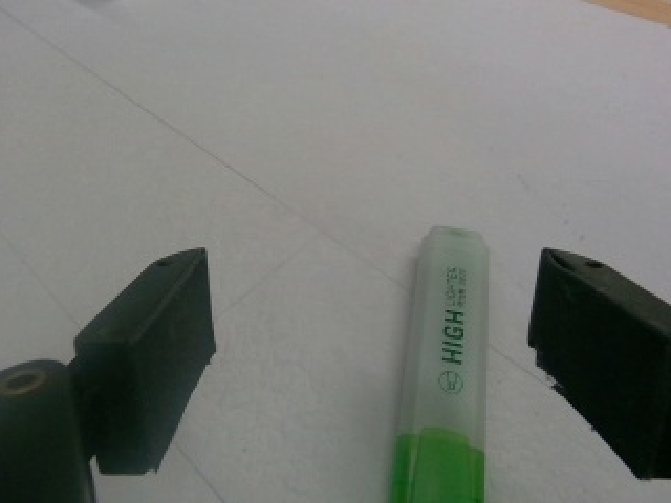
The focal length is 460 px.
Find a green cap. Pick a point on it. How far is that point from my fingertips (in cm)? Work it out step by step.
Where the fingertips would meet: at (366, 277), depth ~ 11.2 cm
Green cap: at (441, 466), depth ~ 12.2 cm
Ahead = object depth - fingertip depth = 12.2 - 11.2 = 1.0 cm
Right of the fingertips ~ 2.1 cm
Down from the fingertips ~ 5.1 cm
Straight-line distance = sqrt(ahead**2 + right**2 + down**2) = sqrt(1.0**2 + 2.1**2 + 5.1**2) = 5.6 cm
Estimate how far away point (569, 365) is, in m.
0.086
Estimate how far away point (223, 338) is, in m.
0.162
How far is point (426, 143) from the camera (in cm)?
23.1
